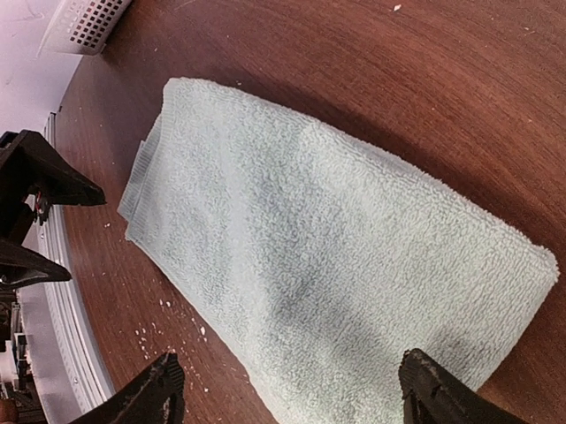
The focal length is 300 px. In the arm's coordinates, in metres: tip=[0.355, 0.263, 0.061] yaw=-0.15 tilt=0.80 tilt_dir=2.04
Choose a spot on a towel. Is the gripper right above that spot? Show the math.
Towel: at (327, 258)
Spot straight below the gripper: (324, 353)
Offset right in the image ≈ 0.002 m
Offset up in the image ≈ 0.040 m
Image right, in the arm's axes = (cos(yaw), sin(yaw)) = (cos(-0.15), sin(-0.15)) = (0.989, -0.149)
Image up, in the arm's axes = (-sin(yaw), cos(yaw)) = (0.149, 0.989)
Move = offset right * image right + offset up * image up = 0.002 * (0.989, -0.149) + 0.040 * (0.149, 0.989) = (0.008, 0.039) m
New position = tip + move = (0.355, 0.263) + (0.008, 0.039) = (0.363, 0.302) m
Length of the move = sqrt(0.008^2 + 0.039^2) = 0.040 m
Lined up (within 0.02 m)? 0.040 >= 0.02, so no
